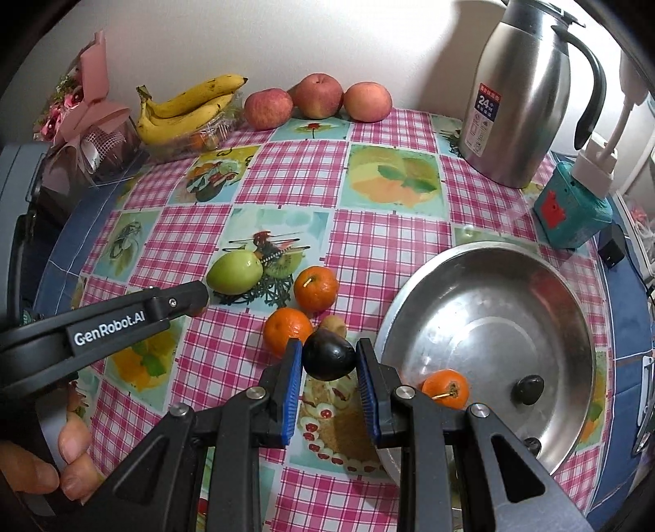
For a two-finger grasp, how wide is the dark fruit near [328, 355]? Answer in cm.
2.6 centimeters.
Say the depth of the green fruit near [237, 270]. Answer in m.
0.204 meters.
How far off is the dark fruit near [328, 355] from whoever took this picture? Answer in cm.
11.0 centimeters.
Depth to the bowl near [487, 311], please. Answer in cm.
19.7 centimeters.
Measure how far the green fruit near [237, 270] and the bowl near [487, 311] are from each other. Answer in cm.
22.8 centimeters.
